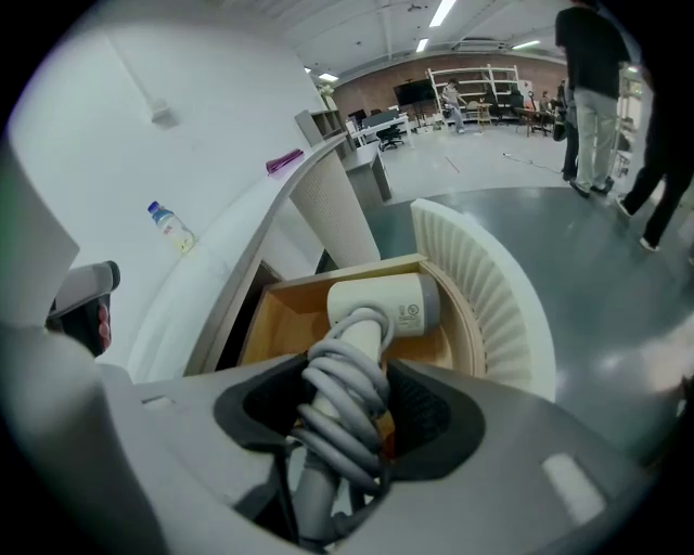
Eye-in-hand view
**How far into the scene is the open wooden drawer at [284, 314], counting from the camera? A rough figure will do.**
around 33 cm

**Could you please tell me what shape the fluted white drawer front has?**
Curved, like an arc

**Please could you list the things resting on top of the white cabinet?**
A bottle with a blue cap and a purple item

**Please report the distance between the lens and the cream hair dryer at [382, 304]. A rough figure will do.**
around 13 cm

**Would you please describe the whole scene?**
A gripper is holding a cream hair dryer with a grey cord wound around its handle, over an open wooden drawer in a white cabinet. A bottle and a purple item sit on the white top to the left. Behind is a large room with shelves, desks, ceiling lights and several people.

